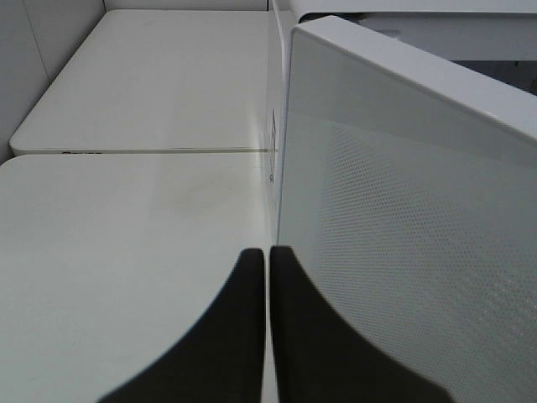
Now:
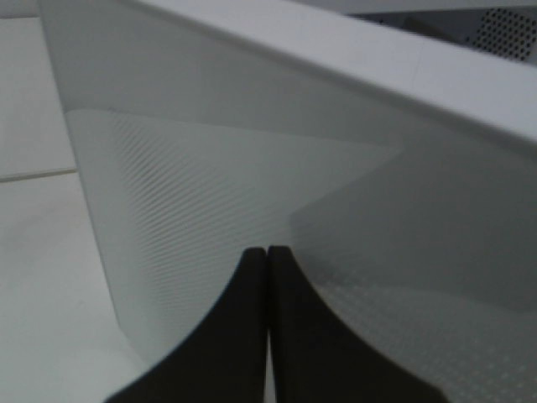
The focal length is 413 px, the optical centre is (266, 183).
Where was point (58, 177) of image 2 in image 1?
[218, 152]
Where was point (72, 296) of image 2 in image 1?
[235, 249]
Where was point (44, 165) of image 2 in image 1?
[207, 141]
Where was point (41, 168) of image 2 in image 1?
[205, 143]
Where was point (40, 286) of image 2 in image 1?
[211, 237]
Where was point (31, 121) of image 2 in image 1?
[194, 101]
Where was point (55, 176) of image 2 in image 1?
[216, 151]
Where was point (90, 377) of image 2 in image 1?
hidden
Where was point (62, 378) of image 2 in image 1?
hidden
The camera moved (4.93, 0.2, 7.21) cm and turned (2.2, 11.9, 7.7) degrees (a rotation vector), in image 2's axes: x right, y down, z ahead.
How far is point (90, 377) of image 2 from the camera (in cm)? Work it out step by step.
In image 1: hidden, so can't triangulate
Estimated depth ≈ 29.1 cm
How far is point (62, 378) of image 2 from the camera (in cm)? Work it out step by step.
In image 1: hidden, so can't triangulate
Estimated depth ≈ 29.0 cm
